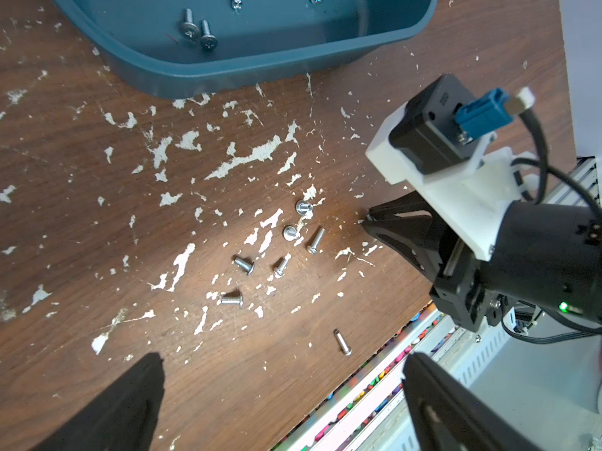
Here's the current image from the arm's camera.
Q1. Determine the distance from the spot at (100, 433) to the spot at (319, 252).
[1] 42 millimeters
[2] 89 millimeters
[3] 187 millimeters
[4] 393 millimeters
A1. [3]

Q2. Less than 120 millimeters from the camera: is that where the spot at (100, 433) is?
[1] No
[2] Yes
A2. [2]

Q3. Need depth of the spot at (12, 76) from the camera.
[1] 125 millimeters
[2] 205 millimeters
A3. [1]

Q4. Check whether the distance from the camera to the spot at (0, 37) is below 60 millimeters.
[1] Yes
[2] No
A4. [2]

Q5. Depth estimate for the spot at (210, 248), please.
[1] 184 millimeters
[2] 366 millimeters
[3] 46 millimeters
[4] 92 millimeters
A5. [1]

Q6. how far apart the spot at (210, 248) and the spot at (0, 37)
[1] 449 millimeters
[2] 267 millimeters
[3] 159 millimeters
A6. [3]

